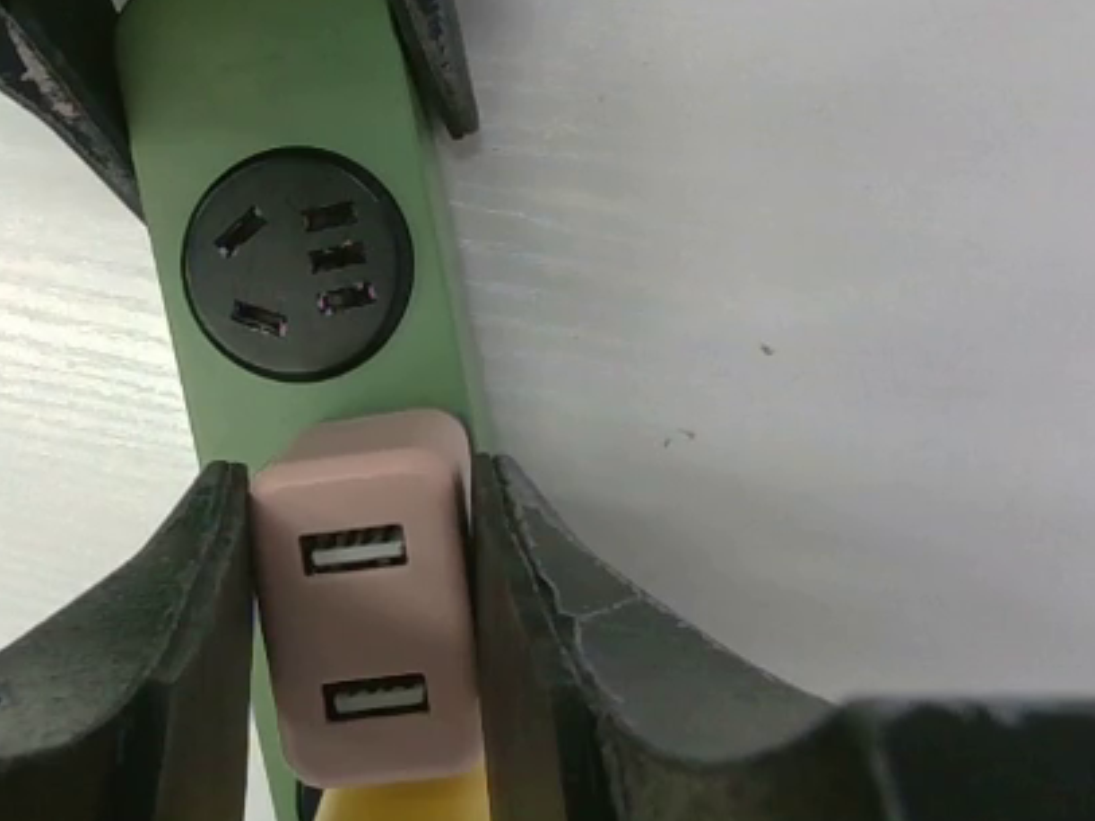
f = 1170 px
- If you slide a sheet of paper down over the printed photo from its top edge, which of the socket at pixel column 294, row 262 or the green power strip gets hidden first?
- The green power strip.
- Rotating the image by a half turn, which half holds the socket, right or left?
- Right.
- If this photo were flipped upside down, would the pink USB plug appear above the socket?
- Yes.
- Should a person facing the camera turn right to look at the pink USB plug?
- Yes.
